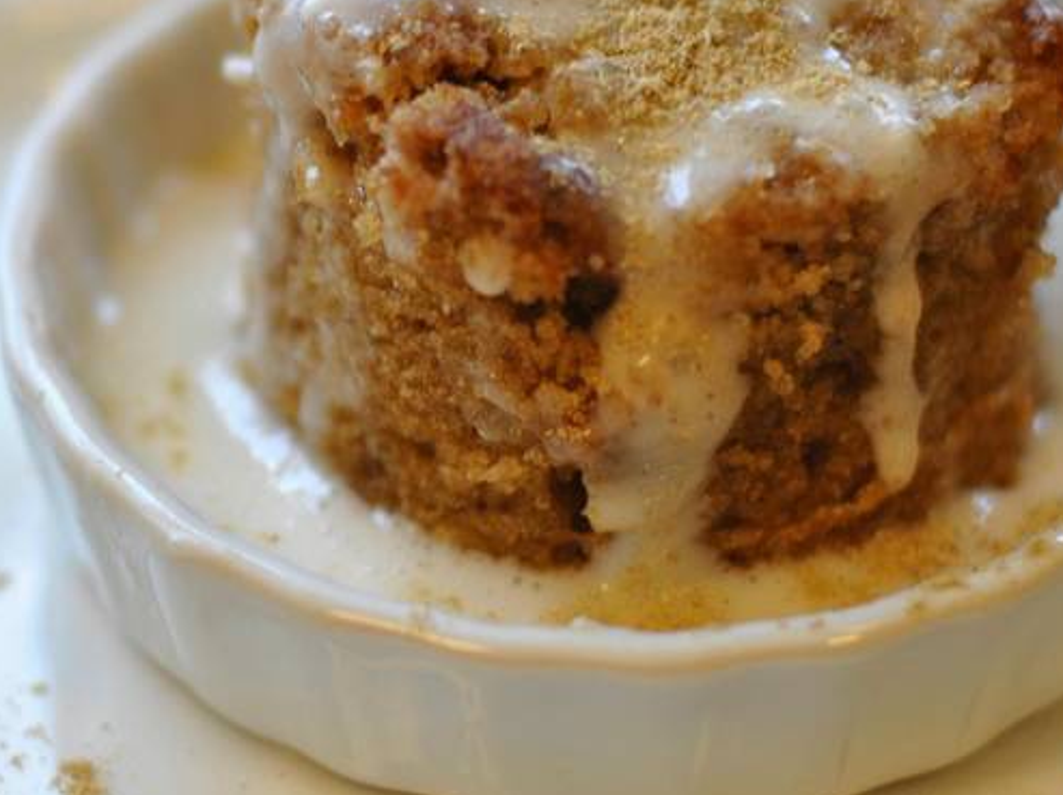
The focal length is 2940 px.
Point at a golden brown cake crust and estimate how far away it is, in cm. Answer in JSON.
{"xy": [652, 169], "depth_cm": 22.7}
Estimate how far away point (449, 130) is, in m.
0.226
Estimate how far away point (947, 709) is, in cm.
23.0
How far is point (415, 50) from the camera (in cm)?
23.3
